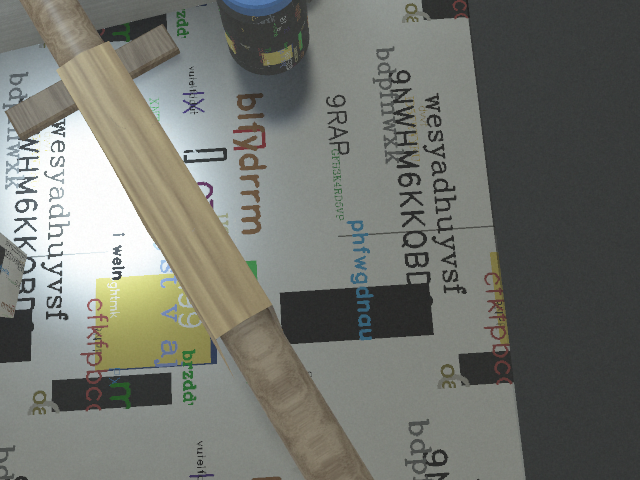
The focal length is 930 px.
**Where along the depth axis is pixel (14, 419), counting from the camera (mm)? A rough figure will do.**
749 millimeters

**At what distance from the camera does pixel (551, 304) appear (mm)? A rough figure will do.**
1469 millimeters

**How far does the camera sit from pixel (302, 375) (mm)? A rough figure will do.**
448 millimeters

